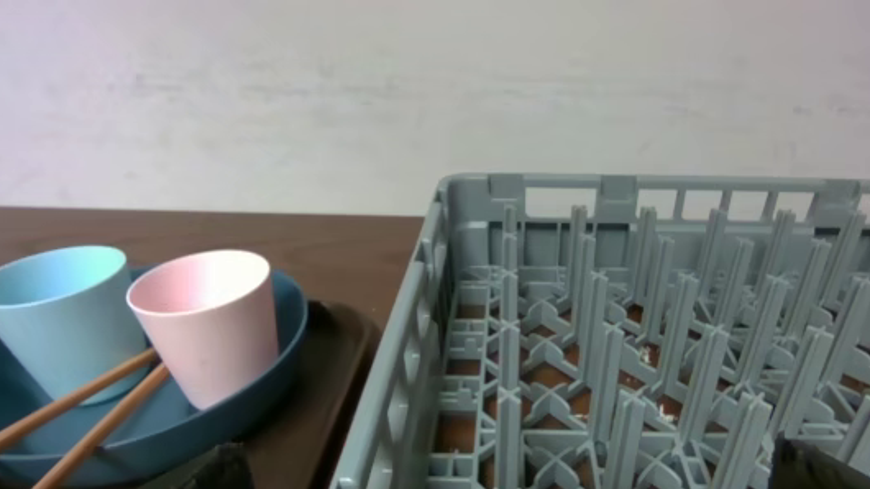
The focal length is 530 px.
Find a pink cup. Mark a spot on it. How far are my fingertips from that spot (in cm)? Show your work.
Where the fingertips would meet: pixel (497, 488), depth ≈ 9.5 cm
Pink cup: pixel (196, 286), depth ≈ 33.0 cm
Forward = object depth - fingertip depth = 33.0 - 9.5 = 23.5 cm
Right of the fingertips ≈ -18.9 cm
Down from the fingertips ≈ -3.9 cm
Distance = sqrt(forward^2 + right^2 + down^2) = sqrt(23.5^2 + (-18.9)^2 + (-3.9)^2) = 30.4 cm
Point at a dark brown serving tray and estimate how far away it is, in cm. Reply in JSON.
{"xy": [294, 443], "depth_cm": 31.2}
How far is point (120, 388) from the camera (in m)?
0.338
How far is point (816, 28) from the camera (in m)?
0.496
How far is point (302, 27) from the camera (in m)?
0.521
